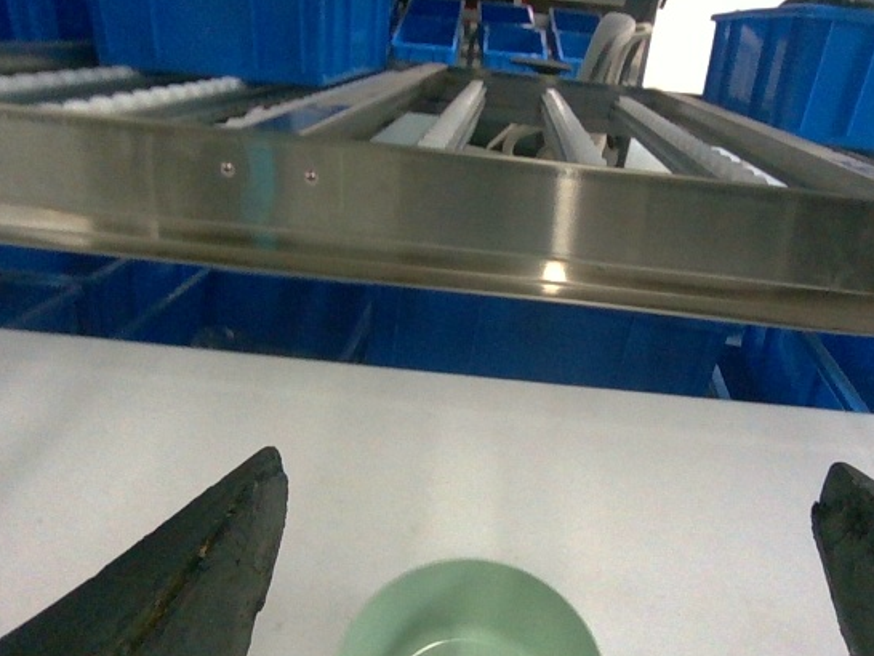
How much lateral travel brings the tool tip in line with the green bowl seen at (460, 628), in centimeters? 3.0 cm to the left
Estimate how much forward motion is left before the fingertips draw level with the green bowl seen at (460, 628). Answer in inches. 5.4 in
